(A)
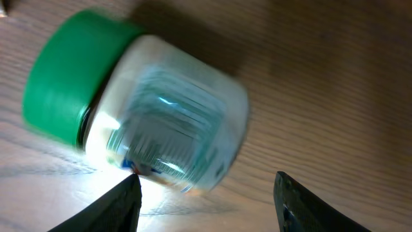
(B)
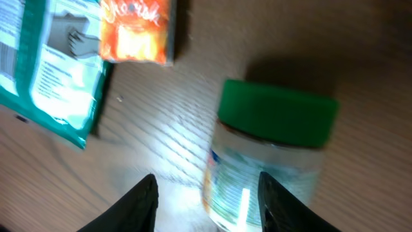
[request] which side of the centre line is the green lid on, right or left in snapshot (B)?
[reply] right
